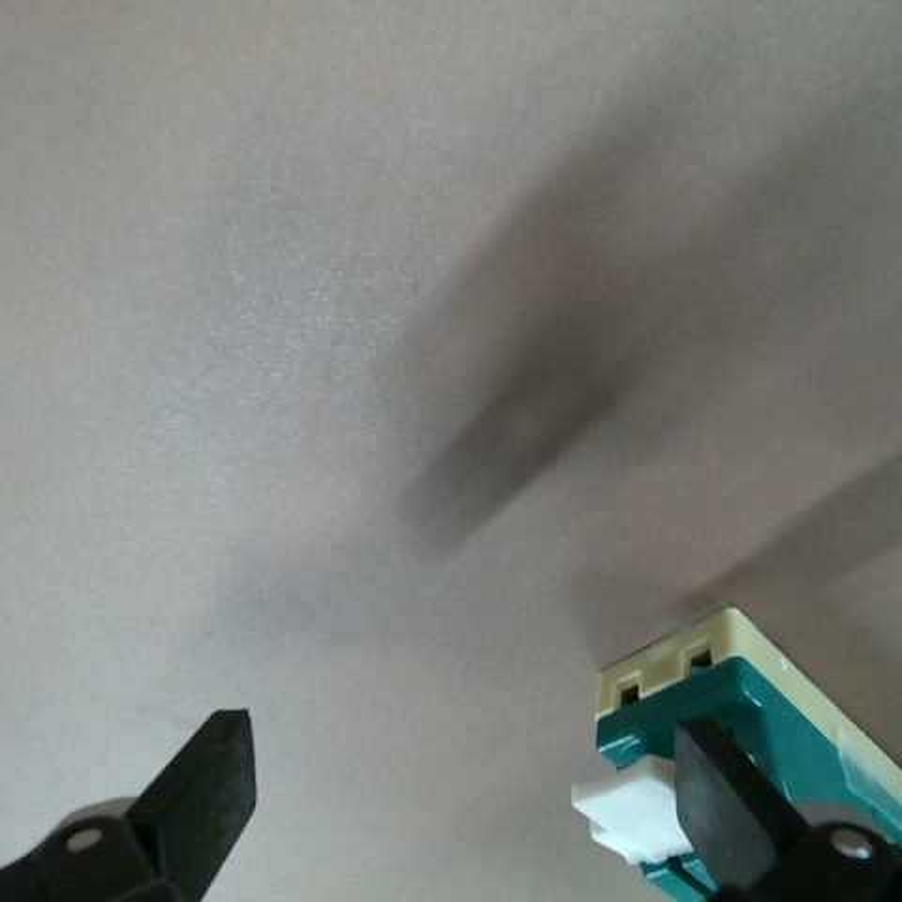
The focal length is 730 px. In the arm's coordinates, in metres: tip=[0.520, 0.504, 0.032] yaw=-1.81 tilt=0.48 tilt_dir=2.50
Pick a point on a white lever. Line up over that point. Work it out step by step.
White lever: pixel (624, 808)
Where the gripper would land: (498, 612)
Gap right in the picture ≈ 0.037 m
Gap up in the picture ≈ -0.017 m
Picture right, in the arm's axes = (cos(yaw), sin(yaw)) = (cos(-1.81), sin(-1.81)) = (-0.237, -0.972)
Picture up, in the arm's axes = (-sin(yaw), cos(yaw)) = (0.972, -0.237)
Move = gap right × picture right + gap up × picture up = 0.037 × (-0.237, -0.972) + (-0.017) × (0.972, -0.237) = (-0.025, -0.032) m
Goal = tip + move = (0.520, 0.504) + (-0.025, -0.032) = (0.495, 0.472) m
Distance to move = √((-0.025)² + (-0.032)²) = 0.041 m
Lined up to begin with (within 0.02 m)? 0.041 ≥ 0.02, so no
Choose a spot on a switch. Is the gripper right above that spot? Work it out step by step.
Switch: pixel (773, 724)
Where the gripper would land: (498, 612)
Gap right in the picture ≈ 0.067 m
Gap up in the picture ≈ 0.003 m
Picture right, in the arm's axes = (cos(yaw), sin(yaw)) = (cos(-1.81), sin(-1.81)) = (-0.237, -0.972)
Picture up, in the arm's axes = (-sin(yaw), cos(yaw)) = (0.972, -0.237)
Move = gap right × picture right + gap up × picture up = 0.067 × (-0.237, -0.972) + 0.003 × (0.972, -0.237) = (-0.013, -0.066) m
Goal = tip + move = (0.520, 0.504) + (-0.013, -0.066) = (0.507, 0.438) m
Distance to move = √((-0.013)² + (-0.066)²) = 0.067 m
Lined up (within 0.02 m)? 0.067 ≥ 0.02, so no
